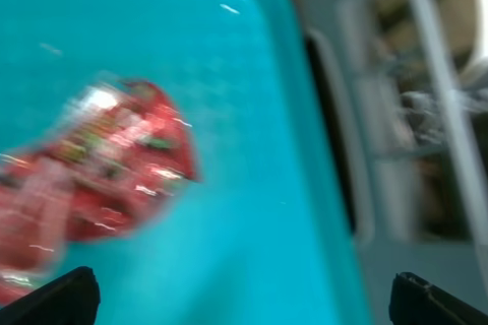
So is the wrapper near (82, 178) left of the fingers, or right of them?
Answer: The answer is left.
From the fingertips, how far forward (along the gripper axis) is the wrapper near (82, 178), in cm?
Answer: Something like 5.5 cm.
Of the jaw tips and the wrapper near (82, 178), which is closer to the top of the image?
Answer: The wrapper near (82, 178) is closer to the top edge than the jaw tips.
